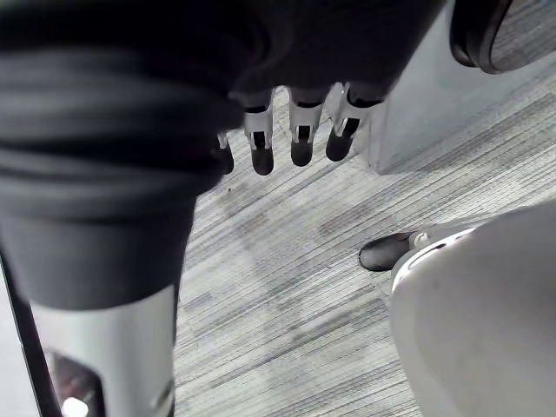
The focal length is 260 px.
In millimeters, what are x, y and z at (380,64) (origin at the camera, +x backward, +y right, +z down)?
(-74, 31, -43)

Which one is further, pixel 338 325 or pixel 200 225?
pixel 200 225

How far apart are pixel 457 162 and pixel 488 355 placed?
0.561 meters

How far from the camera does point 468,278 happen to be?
126 millimetres

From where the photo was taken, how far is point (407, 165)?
58.2cm

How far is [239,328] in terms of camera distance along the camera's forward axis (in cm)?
68.7

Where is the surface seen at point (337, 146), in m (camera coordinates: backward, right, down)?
(-0.174, 0.044, -0.047)

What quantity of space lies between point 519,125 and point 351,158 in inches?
12.90

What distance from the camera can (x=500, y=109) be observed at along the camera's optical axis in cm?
54.2

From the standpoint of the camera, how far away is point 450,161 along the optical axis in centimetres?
55.6

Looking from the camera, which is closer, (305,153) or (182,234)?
(182,234)

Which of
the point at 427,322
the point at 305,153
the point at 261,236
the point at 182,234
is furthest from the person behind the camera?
the point at 261,236

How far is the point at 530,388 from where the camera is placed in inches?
3.76

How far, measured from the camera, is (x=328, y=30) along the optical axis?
6.1cm

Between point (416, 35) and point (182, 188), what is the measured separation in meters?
0.070

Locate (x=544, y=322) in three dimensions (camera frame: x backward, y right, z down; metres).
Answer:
(-0.097, 0.103, 0.039)

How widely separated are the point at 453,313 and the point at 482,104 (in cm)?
56.3

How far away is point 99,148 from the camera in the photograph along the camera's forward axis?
45 millimetres

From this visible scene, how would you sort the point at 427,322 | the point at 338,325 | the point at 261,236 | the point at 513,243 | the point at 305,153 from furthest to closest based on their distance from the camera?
1. the point at 261,236
2. the point at 338,325
3. the point at 305,153
4. the point at 427,322
5. the point at 513,243

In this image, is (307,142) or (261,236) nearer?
(307,142)

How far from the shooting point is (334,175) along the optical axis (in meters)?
0.655

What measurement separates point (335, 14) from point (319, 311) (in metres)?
0.635

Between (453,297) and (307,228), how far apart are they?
1.736ft
